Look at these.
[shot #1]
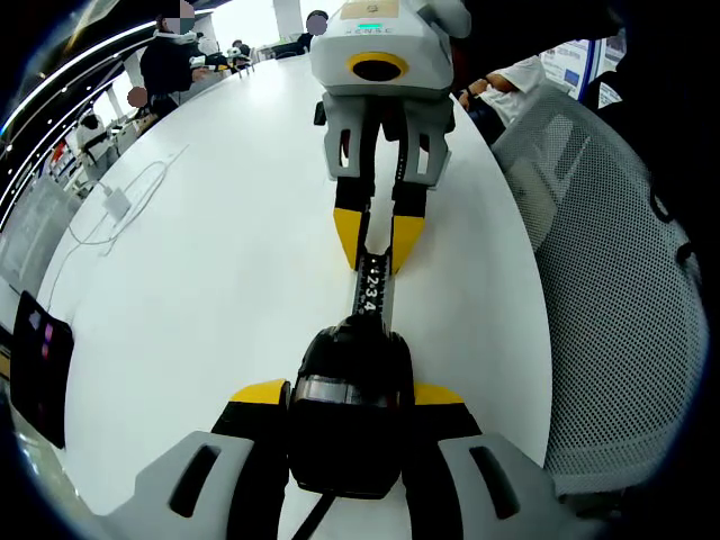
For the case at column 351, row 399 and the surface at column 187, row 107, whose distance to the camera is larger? the surface at column 187, row 107
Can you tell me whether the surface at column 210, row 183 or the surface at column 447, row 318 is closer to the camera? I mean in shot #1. the surface at column 447, row 318
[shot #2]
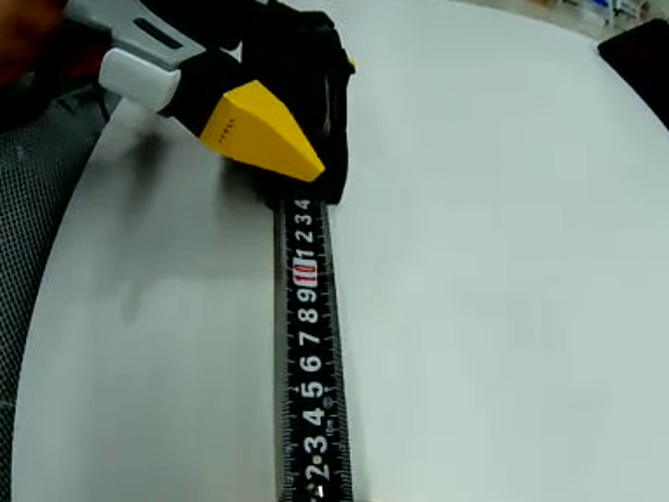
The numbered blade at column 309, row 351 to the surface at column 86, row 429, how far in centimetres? 10.9cm
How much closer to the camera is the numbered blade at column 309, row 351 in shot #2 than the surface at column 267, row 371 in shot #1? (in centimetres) 3.1cm
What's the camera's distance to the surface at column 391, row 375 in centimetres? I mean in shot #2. 13.6cm
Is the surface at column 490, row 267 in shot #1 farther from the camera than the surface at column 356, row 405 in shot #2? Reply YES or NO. YES
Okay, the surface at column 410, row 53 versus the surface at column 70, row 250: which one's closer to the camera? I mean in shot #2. the surface at column 70, row 250
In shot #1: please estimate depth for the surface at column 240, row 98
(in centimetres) 52.7cm
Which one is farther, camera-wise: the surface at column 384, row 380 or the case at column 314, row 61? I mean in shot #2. the case at column 314, row 61
